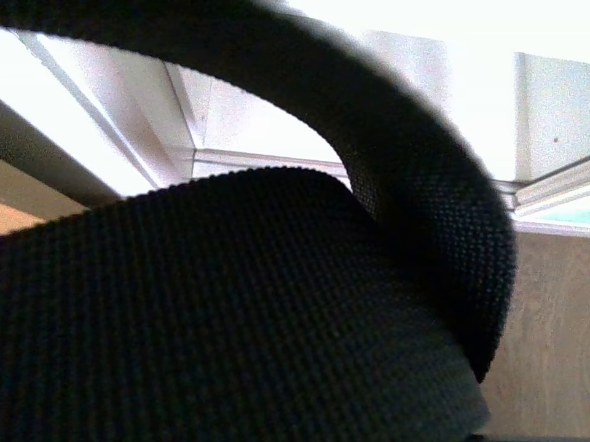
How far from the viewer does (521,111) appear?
0.97 meters

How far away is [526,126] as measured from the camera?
0.96 meters

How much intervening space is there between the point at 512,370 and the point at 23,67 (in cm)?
105.3

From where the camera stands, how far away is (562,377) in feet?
3.03

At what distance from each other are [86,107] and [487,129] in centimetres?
87.9

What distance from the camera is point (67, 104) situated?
407 millimetres

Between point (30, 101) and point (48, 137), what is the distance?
0.08 metres

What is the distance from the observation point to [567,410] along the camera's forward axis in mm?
908

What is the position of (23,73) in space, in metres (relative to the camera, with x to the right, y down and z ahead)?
(-0.238, -0.129, 0.357)

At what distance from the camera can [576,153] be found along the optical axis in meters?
0.78

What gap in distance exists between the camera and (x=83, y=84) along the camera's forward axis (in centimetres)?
38.8

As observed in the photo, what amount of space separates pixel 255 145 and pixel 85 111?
0.48m

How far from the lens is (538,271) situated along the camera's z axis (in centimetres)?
97.6

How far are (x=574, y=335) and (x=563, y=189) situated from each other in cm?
42.7

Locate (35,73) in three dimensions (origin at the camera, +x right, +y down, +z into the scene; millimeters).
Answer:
(-226, -128, 356)

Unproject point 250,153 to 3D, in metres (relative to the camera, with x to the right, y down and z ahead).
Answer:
(-0.095, -0.147, 0.872)

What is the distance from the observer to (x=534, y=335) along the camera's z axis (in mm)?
938
